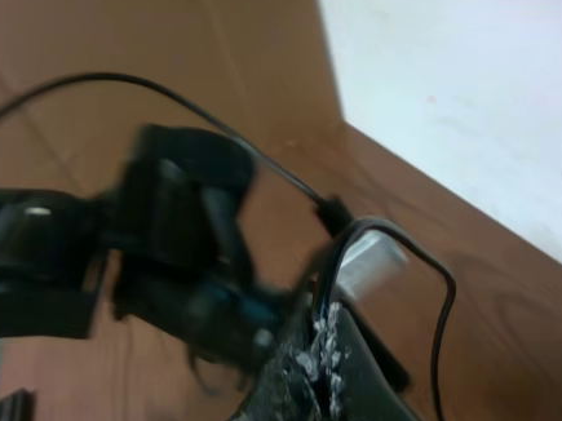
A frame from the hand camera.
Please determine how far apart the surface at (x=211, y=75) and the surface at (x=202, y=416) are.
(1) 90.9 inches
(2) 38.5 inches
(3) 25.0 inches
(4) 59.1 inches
3

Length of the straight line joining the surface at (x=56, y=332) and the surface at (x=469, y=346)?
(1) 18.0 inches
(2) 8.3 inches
1

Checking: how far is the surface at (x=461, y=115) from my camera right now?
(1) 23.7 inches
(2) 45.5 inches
1

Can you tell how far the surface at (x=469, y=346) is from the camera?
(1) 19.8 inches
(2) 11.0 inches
1

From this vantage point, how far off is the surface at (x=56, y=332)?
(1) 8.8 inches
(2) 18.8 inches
1

